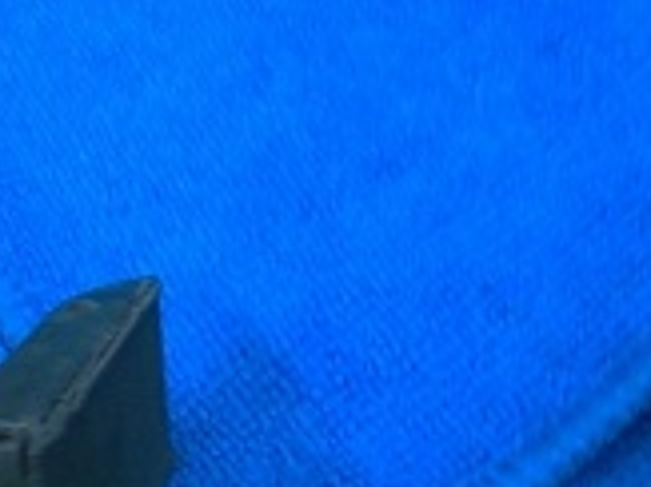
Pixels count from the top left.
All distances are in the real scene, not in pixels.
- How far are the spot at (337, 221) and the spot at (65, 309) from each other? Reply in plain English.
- Going straight from the spot at (337, 221) to the spot at (65, 309) covers 44 millimeters.
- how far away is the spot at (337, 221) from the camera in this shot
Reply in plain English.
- Seen from the camera, the spot at (337, 221) lies at a depth of 120 millimeters.
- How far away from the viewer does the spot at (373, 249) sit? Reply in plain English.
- Measured from the camera, the spot at (373, 249) is 117 millimeters away.
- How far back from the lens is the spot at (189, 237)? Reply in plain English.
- From the lens, the spot at (189, 237) is about 122 millimeters away.
